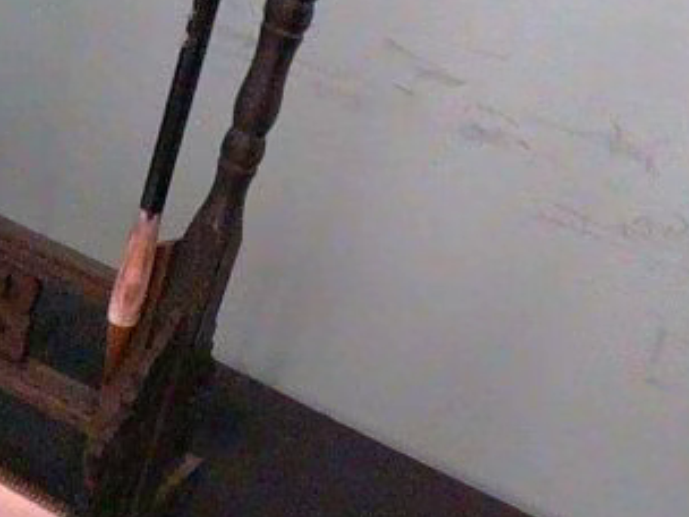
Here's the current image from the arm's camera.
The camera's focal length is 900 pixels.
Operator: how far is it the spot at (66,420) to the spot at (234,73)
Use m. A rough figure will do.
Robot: 0.20 metres
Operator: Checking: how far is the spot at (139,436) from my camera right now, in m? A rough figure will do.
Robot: 0.29 metres
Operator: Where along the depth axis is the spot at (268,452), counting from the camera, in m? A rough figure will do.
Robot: 0.42 metres
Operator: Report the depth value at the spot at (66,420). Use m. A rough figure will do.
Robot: 0.31 metres
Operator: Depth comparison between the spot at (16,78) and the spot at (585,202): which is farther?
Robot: the spot at (16,78)
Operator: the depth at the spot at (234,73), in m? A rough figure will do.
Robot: 0.44 metres
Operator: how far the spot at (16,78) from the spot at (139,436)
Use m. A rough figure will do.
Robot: 0.27 metres
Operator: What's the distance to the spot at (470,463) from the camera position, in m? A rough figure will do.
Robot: 0.45 metres
